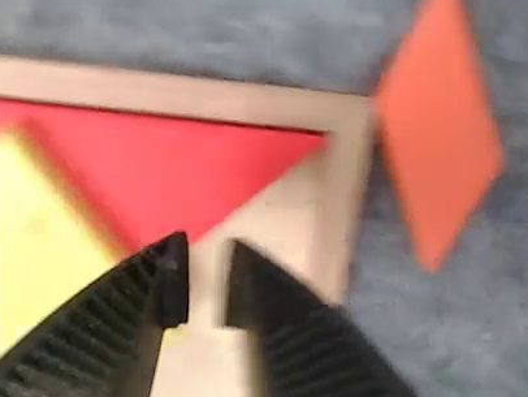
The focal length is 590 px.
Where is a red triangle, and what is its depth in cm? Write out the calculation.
Position in the image: (147, 160)
Opposite edges: (125, 247), (139, 114)
Apparent span = sqrt((139 - 125)^2 + (247 - 114)^2) = 134 px
Physical span: about 3.6 cm
Depth = focal length * physical span / apparent span = 590 * 3.6 / 134 = 15.9 cm
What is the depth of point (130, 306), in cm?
10.1
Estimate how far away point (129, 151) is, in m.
0.152
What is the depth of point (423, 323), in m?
0.171
